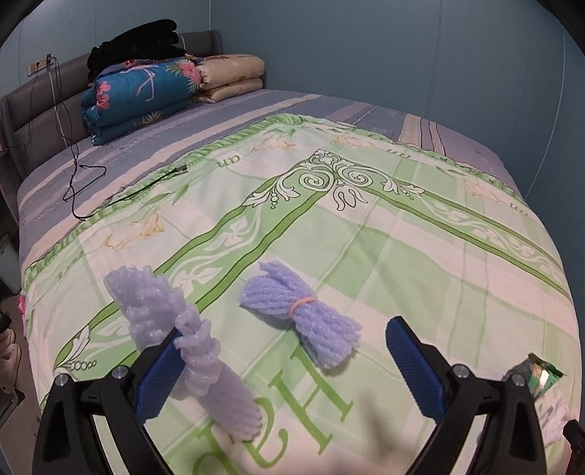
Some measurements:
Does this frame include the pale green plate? Nope.
Tell me how far into the scene the spot at [291, 410] sits, measured from the camera. I need it in cm. Leave out the unit. 15.8
At which pixel can you see a green patterned bedspread, and how far away, in cm? If it isn't there, say can't see it. [387, 263], 28.5 cm
Work out whether the spot at [269, 266] or the spot at [399, 75] is the more distant one. spot at [399, 75]
